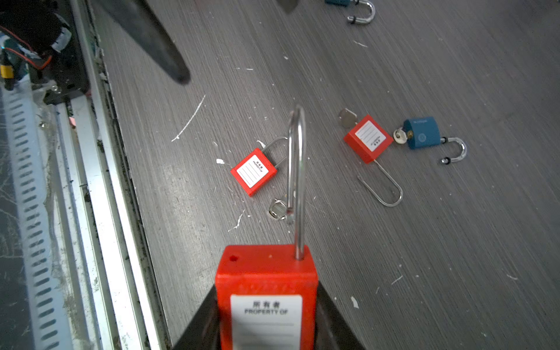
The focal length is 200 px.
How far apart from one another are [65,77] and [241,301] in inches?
15.38

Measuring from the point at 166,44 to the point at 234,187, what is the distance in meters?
0.204

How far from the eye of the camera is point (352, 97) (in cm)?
28.4

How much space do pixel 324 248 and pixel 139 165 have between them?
261 mm

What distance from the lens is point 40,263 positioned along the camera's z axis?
236 millimetres

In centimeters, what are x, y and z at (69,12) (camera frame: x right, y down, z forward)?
(-31.3, -24.3, 31.0)

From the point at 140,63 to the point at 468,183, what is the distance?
1.606ft

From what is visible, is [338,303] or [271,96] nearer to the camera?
[338,303]

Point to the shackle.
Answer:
(298, 181)

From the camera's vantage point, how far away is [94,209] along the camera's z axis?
0.827 ft

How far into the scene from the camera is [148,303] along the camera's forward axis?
23.0cm

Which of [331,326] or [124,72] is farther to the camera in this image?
[124,72]

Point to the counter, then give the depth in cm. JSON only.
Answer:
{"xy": [424, 242], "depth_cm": 24.1}

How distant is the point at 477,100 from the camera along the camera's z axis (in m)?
0.281

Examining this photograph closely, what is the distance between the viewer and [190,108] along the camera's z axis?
0.928 ft

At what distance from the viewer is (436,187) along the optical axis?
0.255 m

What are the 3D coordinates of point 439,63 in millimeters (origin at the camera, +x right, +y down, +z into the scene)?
(259, -158, 295)

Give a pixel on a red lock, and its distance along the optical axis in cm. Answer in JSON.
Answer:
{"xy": [266, 273], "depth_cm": 7.3}

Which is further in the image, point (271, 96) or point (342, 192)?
point (271, 96)

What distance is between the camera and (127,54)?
0.304m
